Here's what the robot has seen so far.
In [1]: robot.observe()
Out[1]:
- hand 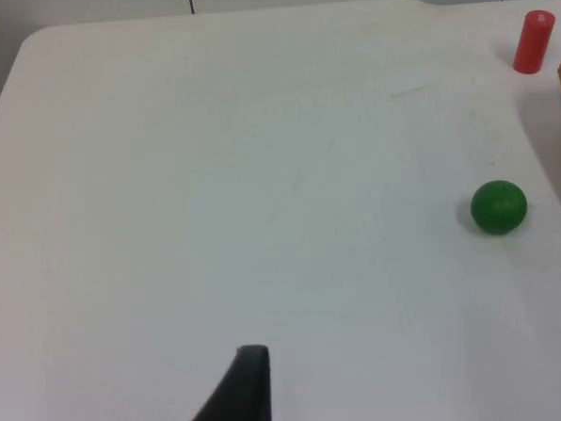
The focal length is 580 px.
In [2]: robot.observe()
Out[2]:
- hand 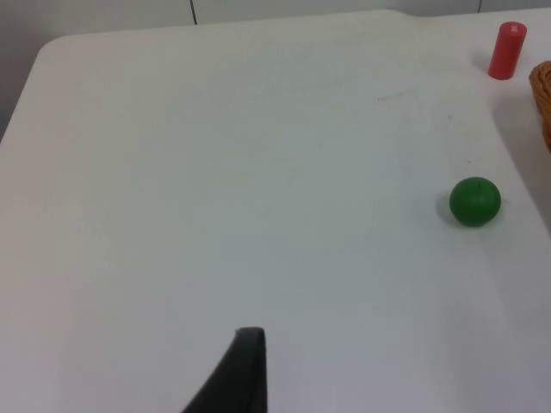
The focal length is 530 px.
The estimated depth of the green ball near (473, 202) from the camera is 18.3 inches.
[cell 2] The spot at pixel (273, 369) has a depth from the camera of 15.9 inches.
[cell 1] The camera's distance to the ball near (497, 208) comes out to 18.2 inches.
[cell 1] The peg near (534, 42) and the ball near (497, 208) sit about 9.5 inches from each other.
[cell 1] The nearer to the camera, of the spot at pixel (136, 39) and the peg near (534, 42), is the peg near (534, 42).
